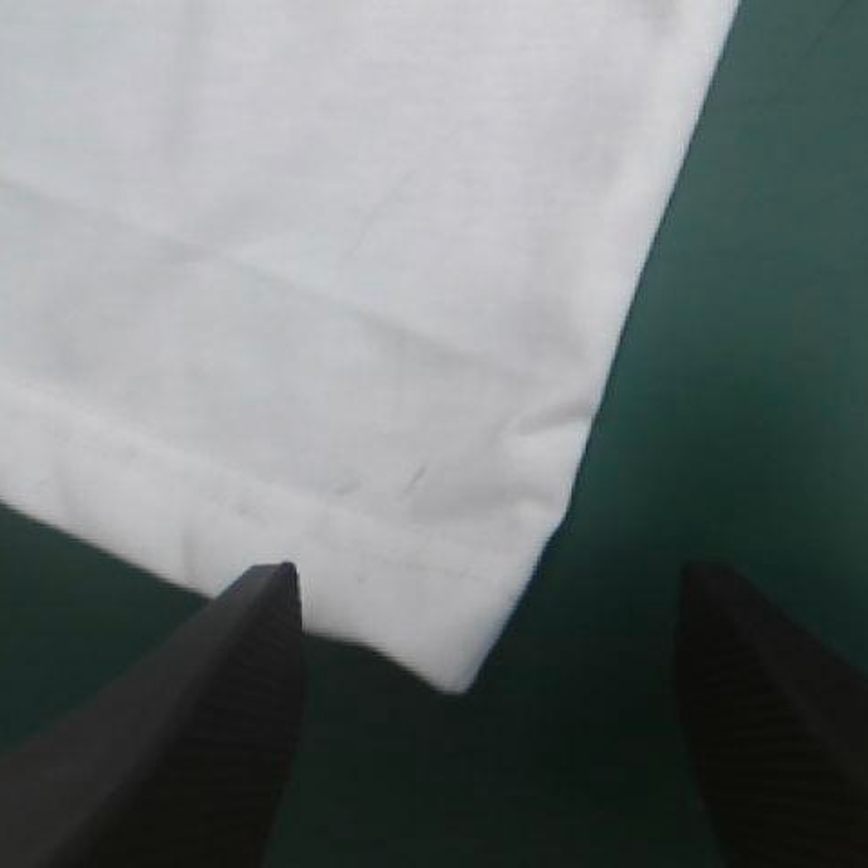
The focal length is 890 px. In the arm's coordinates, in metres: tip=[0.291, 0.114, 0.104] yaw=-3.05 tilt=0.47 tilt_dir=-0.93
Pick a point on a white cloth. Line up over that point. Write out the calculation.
White cloth: at (266, 279)
Spot straight below the gripper: (522, 590)
Error right in the image ≈ -0.048 m
Error up in the image ≈ 0.053 m
Image right, in the arm's axes = (cos(yaw), sin(yaw)) = (cos(-3.05), sin(-3.05)) = (-0.996, -0.091)
Image up, in the arm's axes = (-sin(yaw), cos(yaw)) = (0.091, -0.996)
Move = error right * image right + error up * image up = -0.048 * (-0.996, -0.091) + 0.053 * (0.091, -0.996) = (0.053, -0.048) m
Target = tip + move = (0.291, 0.114) + (0.053, -0.048) = (0.344, 0.066) m
Length of the move = sqrt(0.053^2 + (-0.048)^2) = 0.072 m
Lined up to begin with (within 0.02 m)? 0.072 >= 0.02, so no
